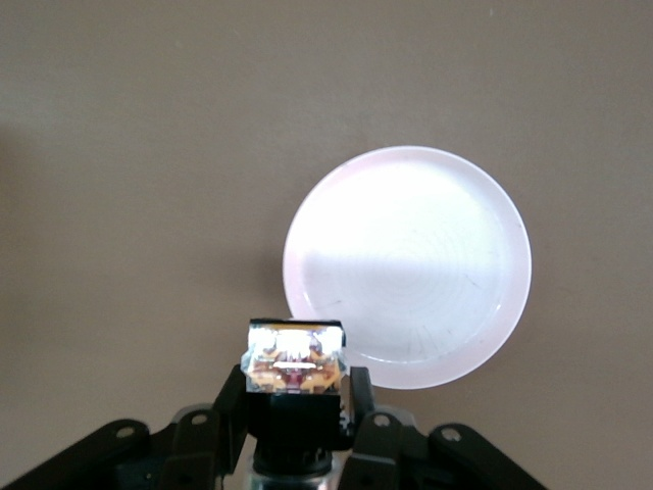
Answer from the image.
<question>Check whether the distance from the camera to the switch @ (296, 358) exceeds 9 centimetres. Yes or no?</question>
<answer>Yes</answer>
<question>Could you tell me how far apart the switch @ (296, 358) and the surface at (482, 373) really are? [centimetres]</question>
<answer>22.9 centimetres</answer>
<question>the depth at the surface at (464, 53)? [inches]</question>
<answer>11.6 inches</answer>
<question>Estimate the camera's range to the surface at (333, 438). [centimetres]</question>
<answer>13.8 centimetres</answer>
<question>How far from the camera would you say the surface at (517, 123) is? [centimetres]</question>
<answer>29.7 centimetres</answer>
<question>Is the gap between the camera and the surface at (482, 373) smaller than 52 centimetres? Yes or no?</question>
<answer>Yes</answer>
